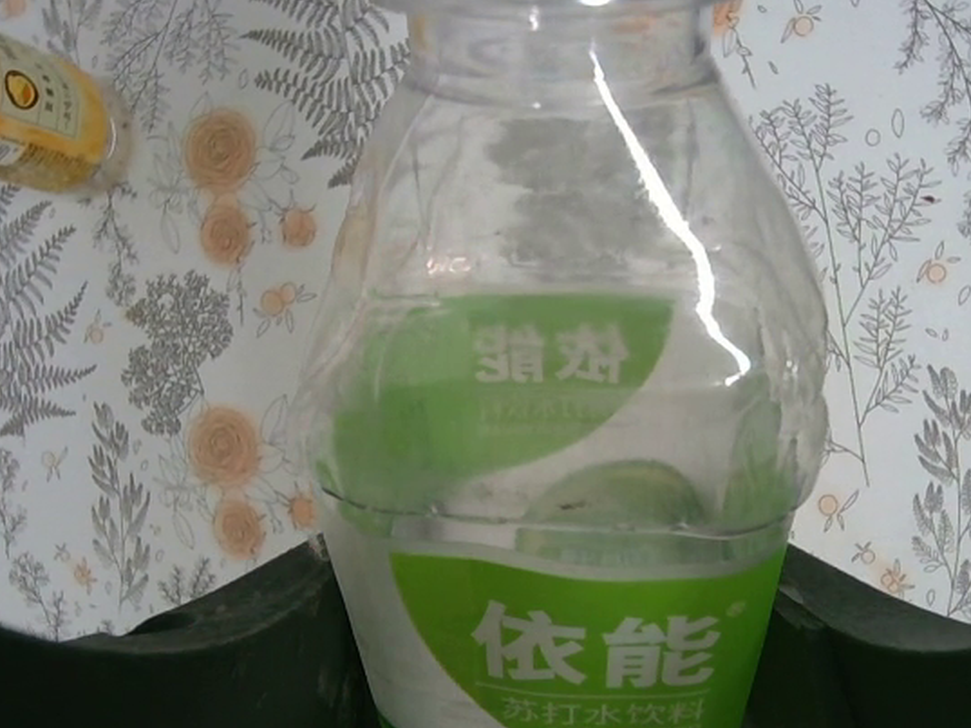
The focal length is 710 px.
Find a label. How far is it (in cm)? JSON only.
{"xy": [42, 107], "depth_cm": 30.4}
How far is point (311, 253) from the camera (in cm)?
34.1
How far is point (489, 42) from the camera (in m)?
0.324
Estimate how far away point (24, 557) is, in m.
0.382
